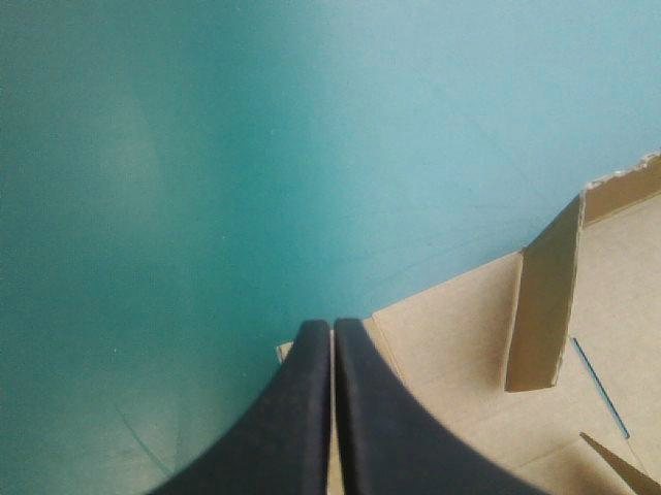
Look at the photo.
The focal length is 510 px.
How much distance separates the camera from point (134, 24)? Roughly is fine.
Close to 32cm.
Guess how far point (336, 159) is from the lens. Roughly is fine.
I'd say 31cm.
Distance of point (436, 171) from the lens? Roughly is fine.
31cm or so.
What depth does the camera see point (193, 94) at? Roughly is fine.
The depth is 31cm.
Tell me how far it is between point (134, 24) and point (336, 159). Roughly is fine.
It comes to 15cm.
